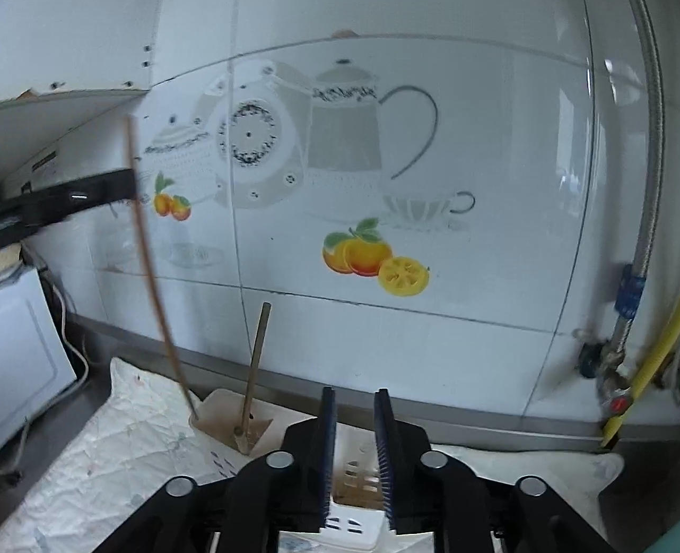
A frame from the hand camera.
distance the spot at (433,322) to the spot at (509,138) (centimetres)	18.1
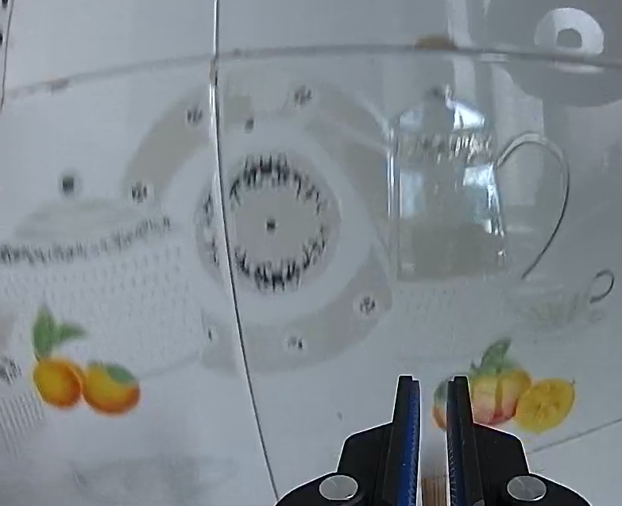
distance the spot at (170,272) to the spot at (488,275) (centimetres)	17.1
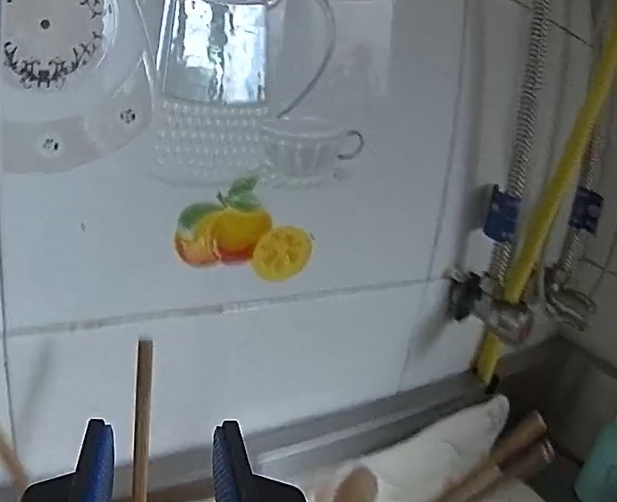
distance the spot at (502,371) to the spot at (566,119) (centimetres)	27.3
